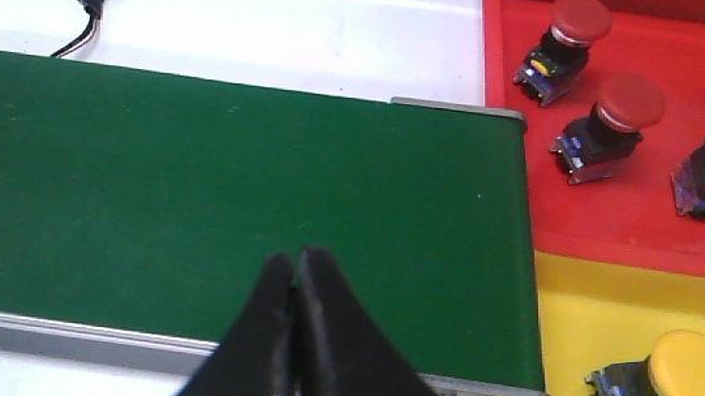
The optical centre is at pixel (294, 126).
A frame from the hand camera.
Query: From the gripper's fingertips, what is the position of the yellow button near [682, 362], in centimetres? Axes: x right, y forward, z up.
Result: (17.0, 17.2, -7.3)
